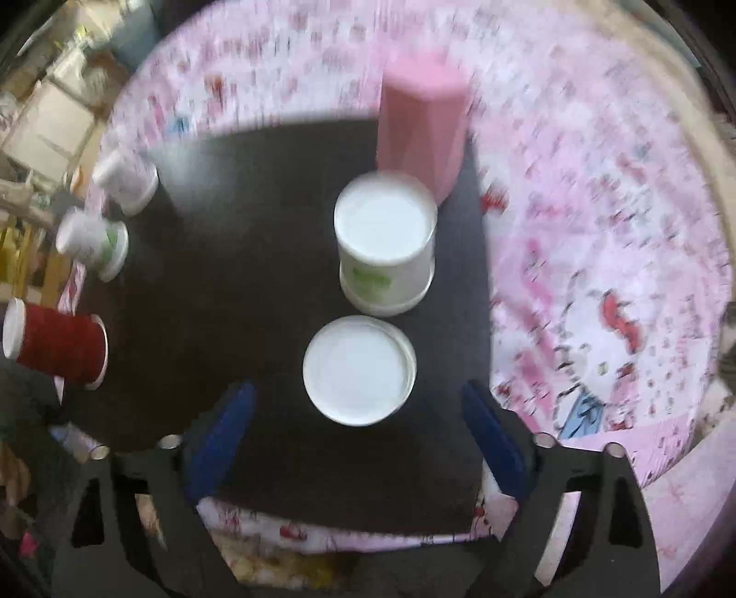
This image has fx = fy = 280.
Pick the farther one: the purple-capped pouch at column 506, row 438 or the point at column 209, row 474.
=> Not in view
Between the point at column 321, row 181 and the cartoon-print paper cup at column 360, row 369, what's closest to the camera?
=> cartoon-print paper cup at column 360, row 369
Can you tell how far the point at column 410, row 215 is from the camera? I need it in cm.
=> 14.0
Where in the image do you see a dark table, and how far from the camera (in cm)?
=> column 258, row 276, 22.8 centimetres
